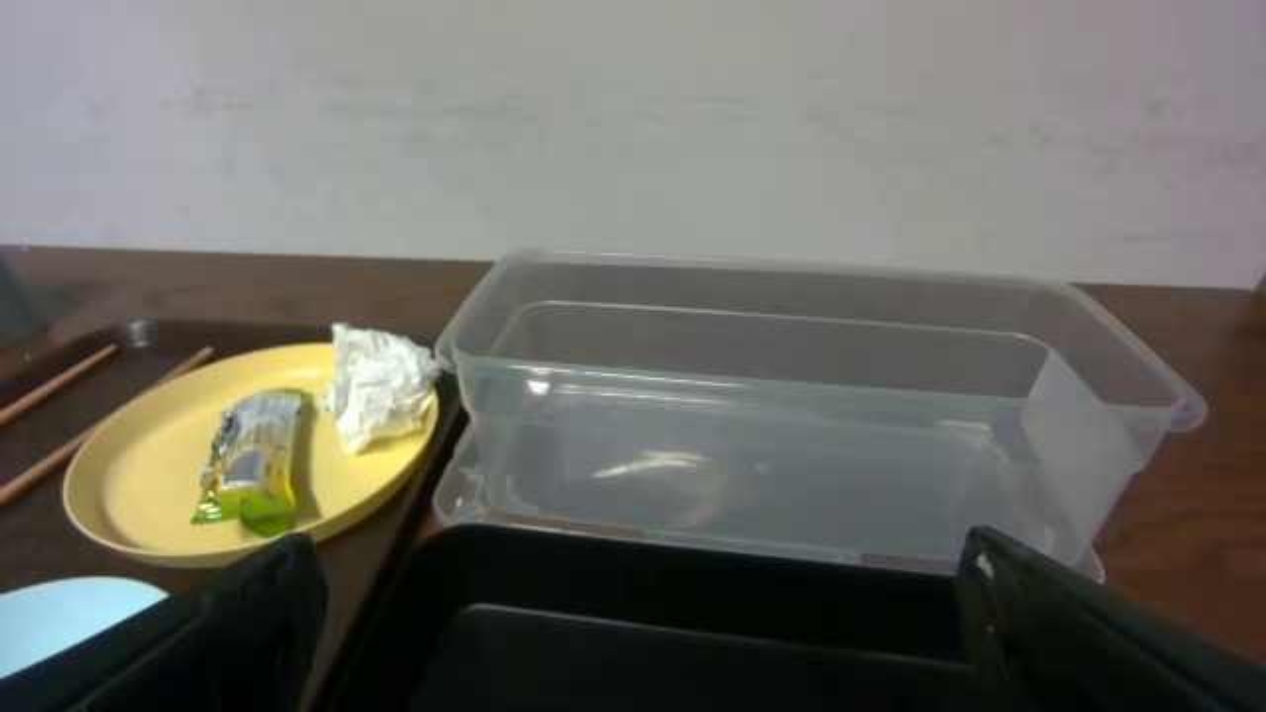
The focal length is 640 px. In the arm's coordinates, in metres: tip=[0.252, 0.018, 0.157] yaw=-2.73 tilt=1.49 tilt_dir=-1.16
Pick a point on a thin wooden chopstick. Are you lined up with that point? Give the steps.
Thin wooden chopstick: pixel (64, 453)
Spot straight below the gripper: below the image
Offset right in the image ≈ -0.320 m
Offset up in the image ≈ 0.221 m
Image right, in the arm's axes = (cos(yaw), sin(yaw)) = (cos(-2.73), sin(-2.73)) = (-0.916, -0.400)
Image up, in the arm's axes = (-sin(yaw), cos(yaw)) = (0.400, -0.916)
Move = offset right × image right + offset up × image up = -0.320 × (-0.916, -0.400) + 0.221 × (0.400, -0.916) = (0.382, -0.074) m
Goal = tip + move = (0.252, 0.018) + (0.382, -0.074) = (0.634, -0.056) m
Distance to move = √(0.382² + (-0.074)²) = 0.389 m
Lined up (within 0.02 m)? 0.389 ≥ 0.02, so no
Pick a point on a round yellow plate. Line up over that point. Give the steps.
Round yellow plate: pixel (129, 495)
Spot straight below the gripper: below the image
Offset right in the image ≈ -0.263 m
Offset up in the image ≈ 0.189 m
Image right, in the arm's axes = (cos(yaw), sin(yaw)) = (cos(-2.73), sin(-2.73)) = (-0.916, -0.400)
Image up, in the arm's axes = (-sin(yaw), cos(yaw)) = (0.400, -0.916)
Move = offset right × image right + offset up × image up = -0.263 × (-0.916, -0.400) + 0.189 × (0.400, -0.916) = (0.317, -0.068) m
Goal = tip + move = (0.252, 0.018) + (0.317, -0.068) = (0.569, -0.050) m
Distance to move = √(0.317² + (-0.068)²) = 0.324 m
Lined up before moving (within 0.02 m)? 0.324 ≥ 0.02, so no
